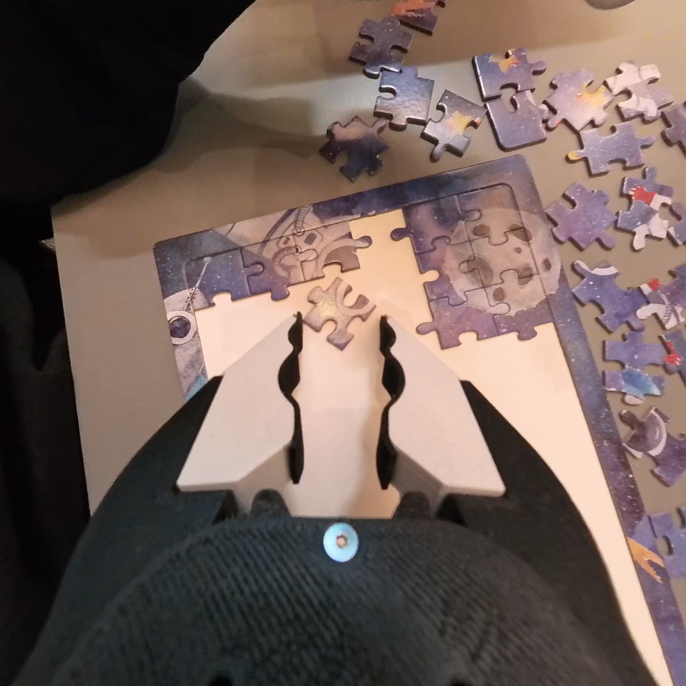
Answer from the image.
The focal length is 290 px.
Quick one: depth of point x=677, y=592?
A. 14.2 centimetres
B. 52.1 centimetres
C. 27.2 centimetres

A.

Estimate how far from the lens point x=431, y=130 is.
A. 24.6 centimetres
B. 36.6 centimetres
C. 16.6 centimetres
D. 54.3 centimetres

C.

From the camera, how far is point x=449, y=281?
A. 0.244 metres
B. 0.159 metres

B.

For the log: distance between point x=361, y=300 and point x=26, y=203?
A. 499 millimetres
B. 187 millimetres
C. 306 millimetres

B.

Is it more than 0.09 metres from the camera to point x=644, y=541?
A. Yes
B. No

A.

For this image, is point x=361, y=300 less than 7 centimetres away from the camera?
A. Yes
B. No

B.

